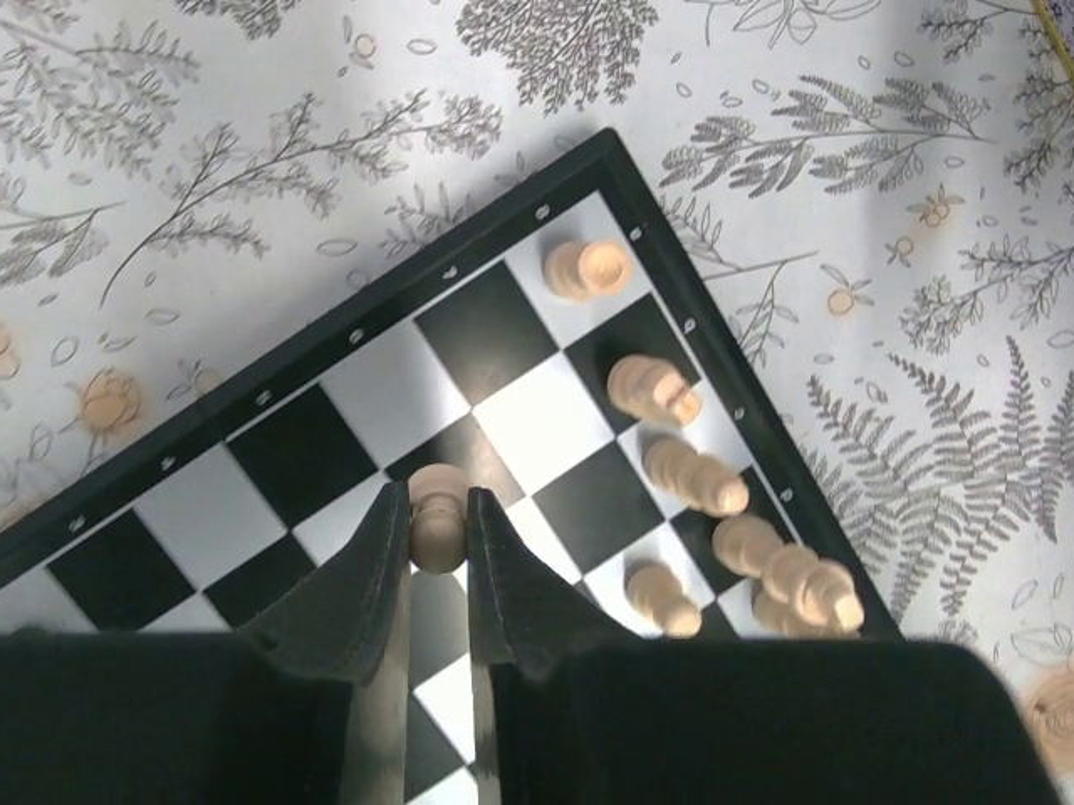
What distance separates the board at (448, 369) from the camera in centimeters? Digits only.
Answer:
20.9
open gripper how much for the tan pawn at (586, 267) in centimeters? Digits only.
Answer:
1.3
